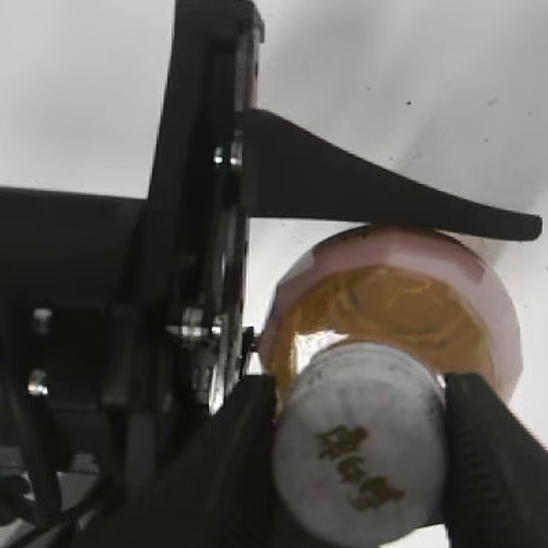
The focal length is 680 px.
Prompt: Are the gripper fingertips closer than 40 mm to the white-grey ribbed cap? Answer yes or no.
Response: Yes.

